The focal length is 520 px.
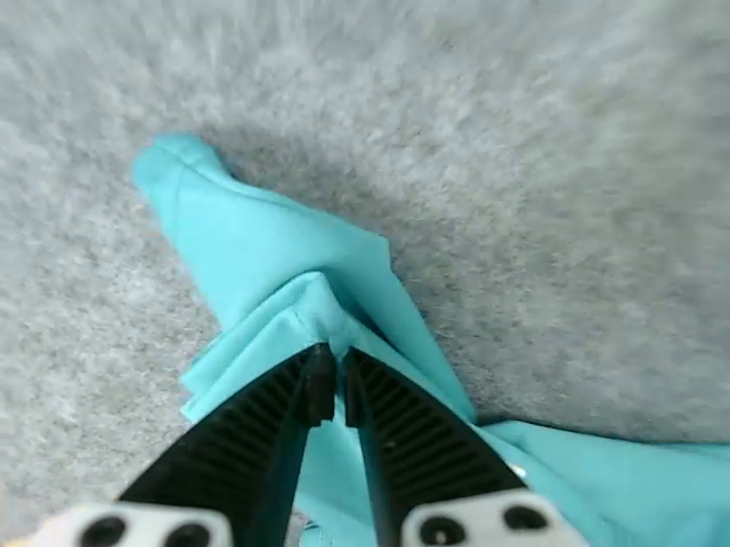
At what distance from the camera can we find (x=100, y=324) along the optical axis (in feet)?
0.55

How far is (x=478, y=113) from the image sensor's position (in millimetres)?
133

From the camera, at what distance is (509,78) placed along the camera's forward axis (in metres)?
0.13

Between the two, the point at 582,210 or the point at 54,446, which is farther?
the point at 54,446

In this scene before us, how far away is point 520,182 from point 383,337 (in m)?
0.06

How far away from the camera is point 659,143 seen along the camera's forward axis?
0.14m

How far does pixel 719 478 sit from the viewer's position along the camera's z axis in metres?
0.17

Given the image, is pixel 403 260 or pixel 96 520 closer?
pixel 96 520

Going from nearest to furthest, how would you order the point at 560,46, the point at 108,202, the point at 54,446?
the point at 560,46, the point at 108,202, the point at 54,446

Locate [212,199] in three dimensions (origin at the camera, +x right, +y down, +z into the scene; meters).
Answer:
(-0.036, -0.017, 0.133)

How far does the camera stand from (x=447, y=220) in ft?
0.48

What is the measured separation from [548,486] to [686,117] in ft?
0.40

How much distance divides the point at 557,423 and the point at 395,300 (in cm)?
8.0

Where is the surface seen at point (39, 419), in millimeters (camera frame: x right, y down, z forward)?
(-113, 55, 188)

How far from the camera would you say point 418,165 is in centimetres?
14.0

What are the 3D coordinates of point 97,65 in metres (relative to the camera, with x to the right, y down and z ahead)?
(-0.064, -0.051, 0.130)

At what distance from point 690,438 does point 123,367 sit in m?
0.20

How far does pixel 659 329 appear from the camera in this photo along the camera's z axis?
163mm

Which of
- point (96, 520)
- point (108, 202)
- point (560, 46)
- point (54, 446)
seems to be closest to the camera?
point (96, 520)

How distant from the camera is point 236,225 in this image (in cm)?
13.5

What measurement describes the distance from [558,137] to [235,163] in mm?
85

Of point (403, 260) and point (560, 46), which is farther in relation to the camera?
point (403, 260)

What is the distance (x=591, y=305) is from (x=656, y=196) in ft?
0.12
